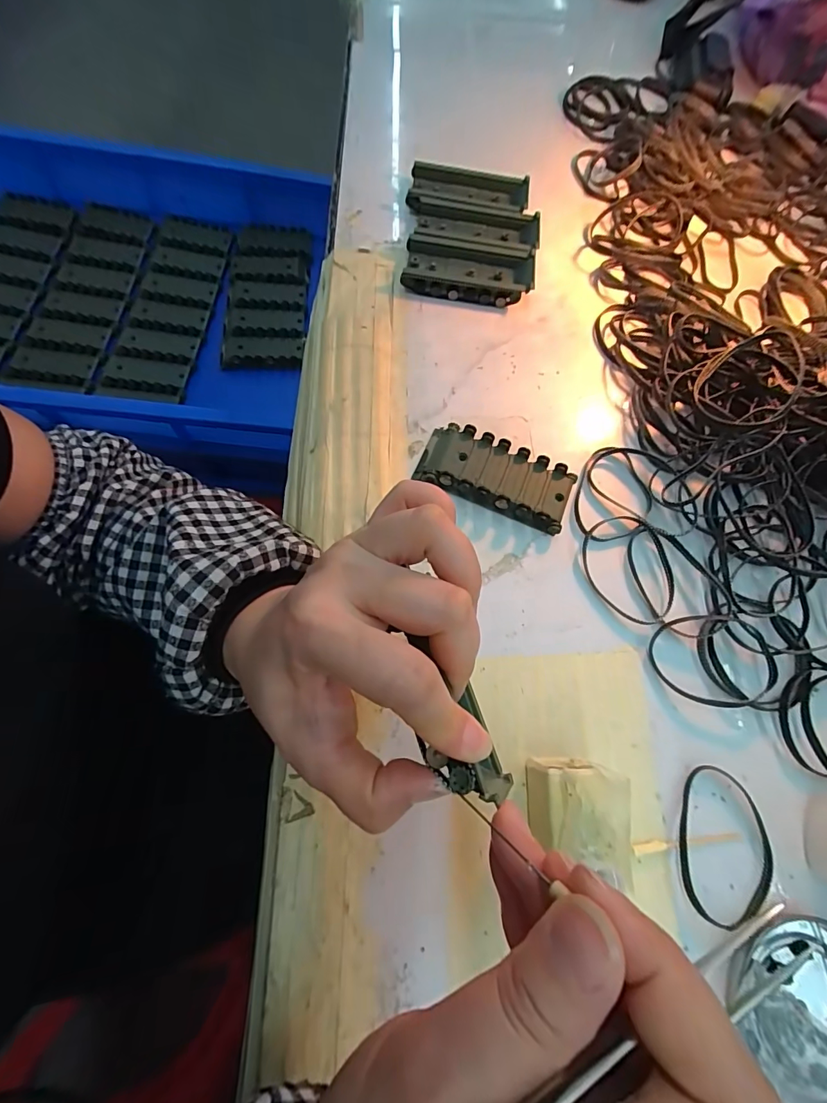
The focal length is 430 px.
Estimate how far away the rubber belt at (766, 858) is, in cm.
22.0
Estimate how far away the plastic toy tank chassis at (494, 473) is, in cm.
27.8
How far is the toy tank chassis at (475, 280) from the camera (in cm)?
33.9
